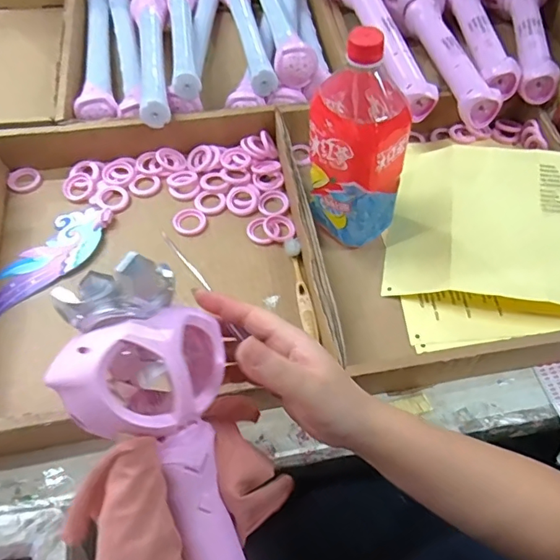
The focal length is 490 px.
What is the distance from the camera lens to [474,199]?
0.548 m

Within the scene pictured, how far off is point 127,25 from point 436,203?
541mm

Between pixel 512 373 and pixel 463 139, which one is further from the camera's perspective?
pixel 463 139

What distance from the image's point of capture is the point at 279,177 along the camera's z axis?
2.052ft

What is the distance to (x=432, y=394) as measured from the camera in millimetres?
470

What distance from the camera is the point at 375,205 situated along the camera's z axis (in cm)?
51.6

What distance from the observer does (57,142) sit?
62.8 centimetres

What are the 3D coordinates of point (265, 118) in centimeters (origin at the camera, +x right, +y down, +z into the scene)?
(-1.7, -20.0, 63.9)

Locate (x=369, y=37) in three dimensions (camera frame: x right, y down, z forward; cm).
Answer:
(7.3, -19.5, 41.2)

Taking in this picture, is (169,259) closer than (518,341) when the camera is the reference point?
No

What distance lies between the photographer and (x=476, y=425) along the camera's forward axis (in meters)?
0.449

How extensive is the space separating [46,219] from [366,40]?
413mm

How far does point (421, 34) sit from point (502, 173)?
270 mm

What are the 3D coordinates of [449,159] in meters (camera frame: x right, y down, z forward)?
(0.201, -0.140, 0.582)

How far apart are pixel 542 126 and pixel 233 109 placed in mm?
394

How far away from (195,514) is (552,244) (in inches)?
17.84

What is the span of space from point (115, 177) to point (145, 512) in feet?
1.486

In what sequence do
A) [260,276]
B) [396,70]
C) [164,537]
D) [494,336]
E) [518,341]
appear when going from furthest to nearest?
1. [396,70]
2. [260,276]
3. [494,336]
4. [518,341]
5. [164,537]

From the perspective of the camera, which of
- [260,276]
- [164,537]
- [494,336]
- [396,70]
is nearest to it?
[164,537]

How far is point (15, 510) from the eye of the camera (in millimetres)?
404

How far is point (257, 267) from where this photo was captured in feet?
1.826

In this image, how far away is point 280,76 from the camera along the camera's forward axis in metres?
0.639

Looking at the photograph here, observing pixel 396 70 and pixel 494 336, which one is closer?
pixel 494 336
